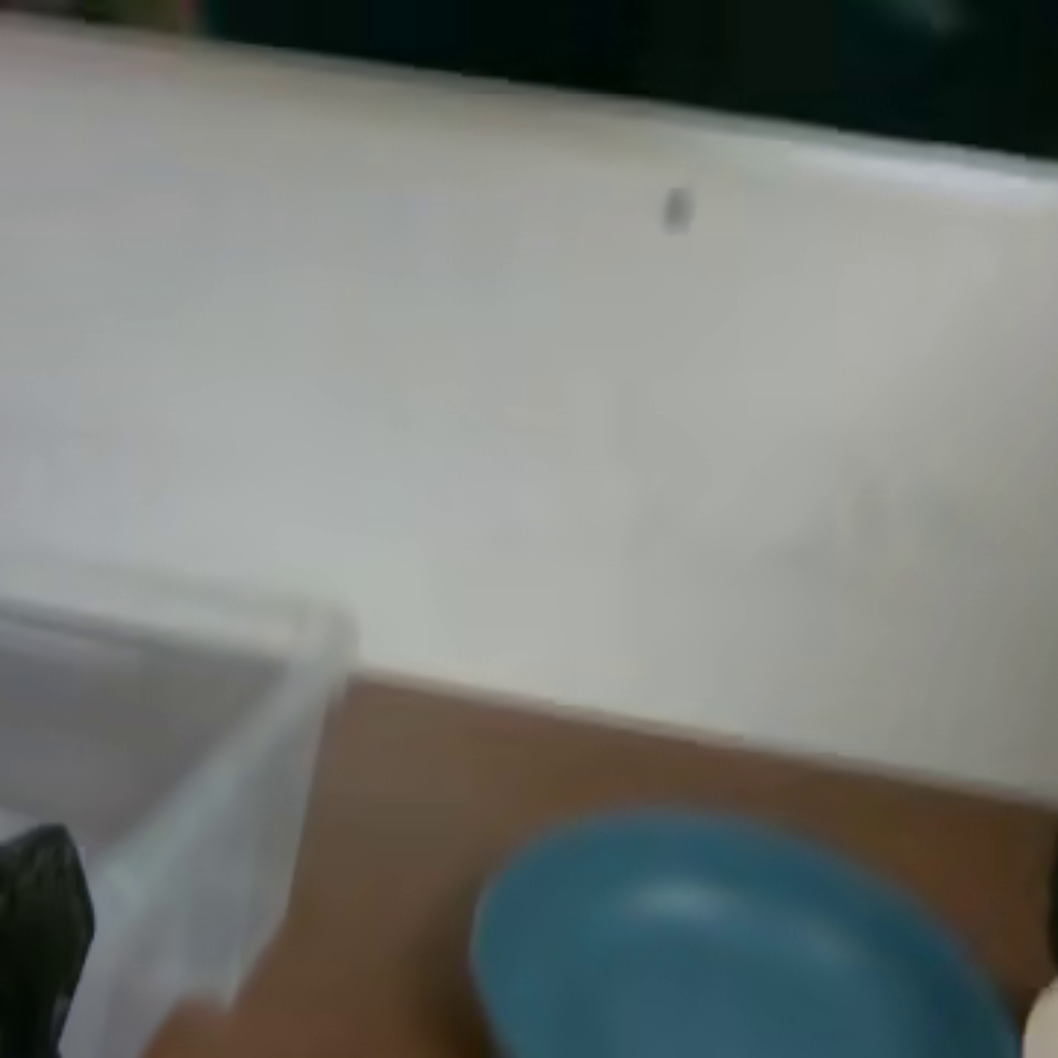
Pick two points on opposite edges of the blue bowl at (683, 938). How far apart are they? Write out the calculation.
True size: about 19.4 cm
Edge pixels: (474, 934), (950, 934)
Apparent size = 950 - 474 = 476 px
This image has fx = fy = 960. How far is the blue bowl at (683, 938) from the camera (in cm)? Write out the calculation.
Distance from the camera = focal length * true size / apparent size = 960 * 19.4 / 476 = 39.1 cm
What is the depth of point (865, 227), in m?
0.55
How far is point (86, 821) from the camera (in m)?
0.43
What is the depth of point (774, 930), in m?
0.43
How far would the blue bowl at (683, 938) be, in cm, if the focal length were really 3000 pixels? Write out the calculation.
Distance from the camera = focal length * true size / apparent size = 3000 * 19.4 / 476 = 122.3 cm
